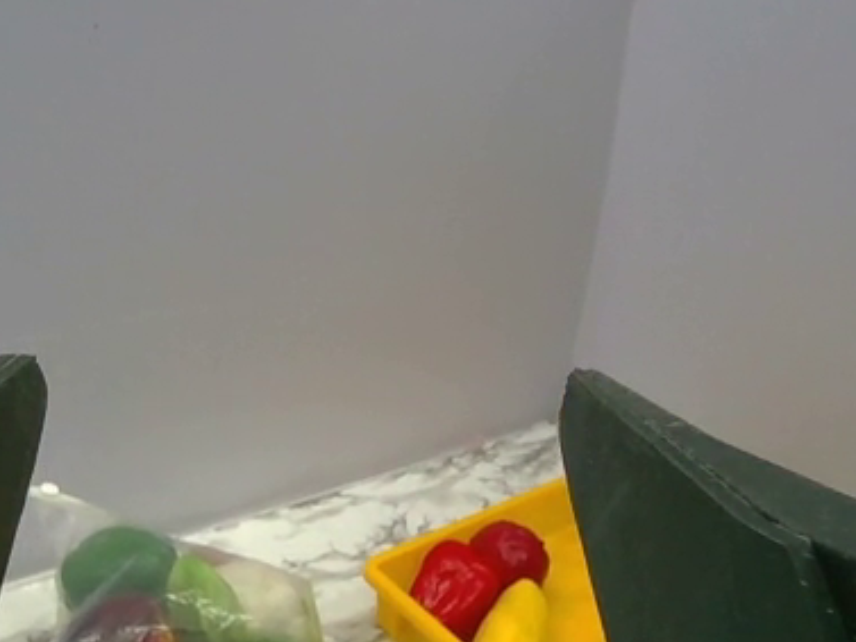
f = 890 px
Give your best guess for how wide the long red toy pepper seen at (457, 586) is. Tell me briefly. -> Approximately 2.6 inches.
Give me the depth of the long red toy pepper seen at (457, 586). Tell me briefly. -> The long red toy pepper seen at (457, 586) sits about 29.6 inches away.
